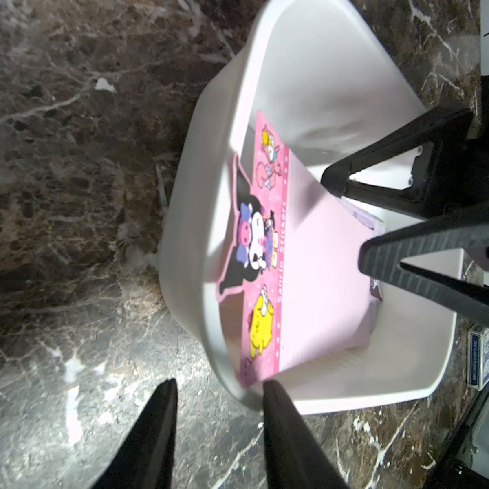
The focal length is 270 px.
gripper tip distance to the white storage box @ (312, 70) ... 5.9 inches
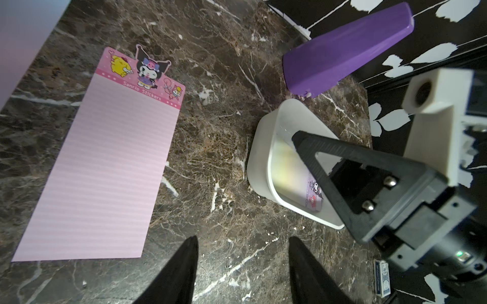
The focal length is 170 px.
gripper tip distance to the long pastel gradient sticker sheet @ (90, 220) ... 6.5 inches
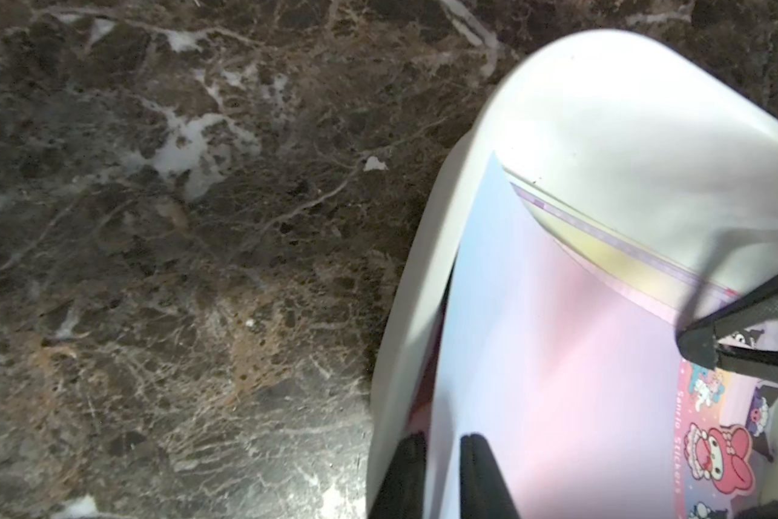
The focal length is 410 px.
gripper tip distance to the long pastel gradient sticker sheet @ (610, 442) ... 5.0 inches
